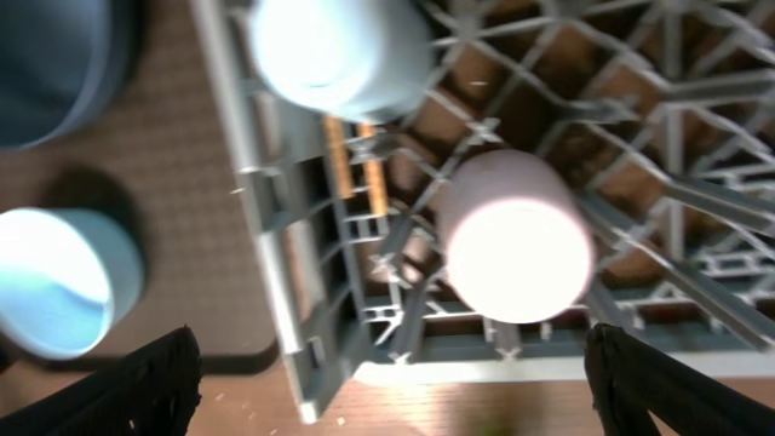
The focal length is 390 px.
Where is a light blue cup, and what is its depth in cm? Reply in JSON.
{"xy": [70, 264], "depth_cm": 34.6}
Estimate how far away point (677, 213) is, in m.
0.23
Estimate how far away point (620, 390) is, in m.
0.08
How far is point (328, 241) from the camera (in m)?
0.26
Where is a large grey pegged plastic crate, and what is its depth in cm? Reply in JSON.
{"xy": [375, 325], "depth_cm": 29.1}
